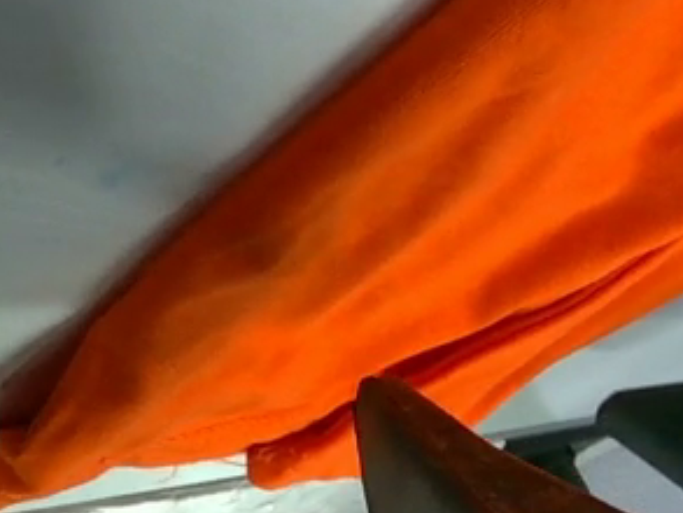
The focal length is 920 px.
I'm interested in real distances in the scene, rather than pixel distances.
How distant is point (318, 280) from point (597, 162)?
0.049 meters

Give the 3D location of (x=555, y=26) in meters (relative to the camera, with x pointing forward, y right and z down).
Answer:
(0.105, 0.023, -0.025)

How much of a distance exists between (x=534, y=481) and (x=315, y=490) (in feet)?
0.974

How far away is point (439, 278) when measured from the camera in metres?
0.173

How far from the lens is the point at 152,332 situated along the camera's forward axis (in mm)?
132

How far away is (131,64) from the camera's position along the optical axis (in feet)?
0.295

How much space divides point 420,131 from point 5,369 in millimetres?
78

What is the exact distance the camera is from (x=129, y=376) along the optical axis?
0.137 metres

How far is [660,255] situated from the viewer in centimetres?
19.2

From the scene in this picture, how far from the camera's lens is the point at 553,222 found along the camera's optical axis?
17.1 centimetres

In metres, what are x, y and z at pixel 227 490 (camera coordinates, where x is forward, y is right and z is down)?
(0.308, -0.039, 0.080)

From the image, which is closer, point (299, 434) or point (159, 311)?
point (159, 311)

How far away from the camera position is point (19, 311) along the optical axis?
0.127m

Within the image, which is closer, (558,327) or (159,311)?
(159,311)

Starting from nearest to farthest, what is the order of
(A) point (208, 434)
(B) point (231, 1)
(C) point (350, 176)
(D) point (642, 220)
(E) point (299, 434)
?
(B) point (231, 1), (C) point (350, 176), (D) point (642, 220), (A) point (208, 434), (E) point (299, 434)

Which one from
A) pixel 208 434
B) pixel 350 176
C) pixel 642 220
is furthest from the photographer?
pixel 208 434

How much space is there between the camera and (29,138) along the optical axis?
3.65 inches

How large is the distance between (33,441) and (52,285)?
3.8 centimetres

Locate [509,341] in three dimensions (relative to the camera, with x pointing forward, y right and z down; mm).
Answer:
(211, 37, 19)

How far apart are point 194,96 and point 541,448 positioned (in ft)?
1.718

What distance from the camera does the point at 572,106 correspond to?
5.07 inches

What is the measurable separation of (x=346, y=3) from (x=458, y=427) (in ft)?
0.171

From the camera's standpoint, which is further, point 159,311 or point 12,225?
point 159,311
